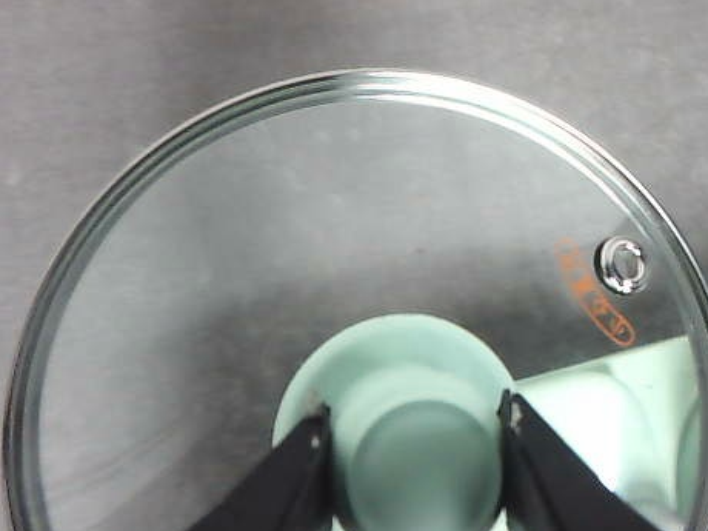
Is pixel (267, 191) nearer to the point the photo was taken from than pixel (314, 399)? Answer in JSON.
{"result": false}

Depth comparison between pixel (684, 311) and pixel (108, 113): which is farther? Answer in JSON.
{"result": "pixel (108, 113)"}

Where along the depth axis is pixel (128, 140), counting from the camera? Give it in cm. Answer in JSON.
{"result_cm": 40.2}

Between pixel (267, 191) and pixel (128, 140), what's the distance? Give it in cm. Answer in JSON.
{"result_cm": 8.2}

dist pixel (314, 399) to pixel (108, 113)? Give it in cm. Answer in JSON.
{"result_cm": 32.5}

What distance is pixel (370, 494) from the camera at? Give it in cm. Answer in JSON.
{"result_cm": 10.4}

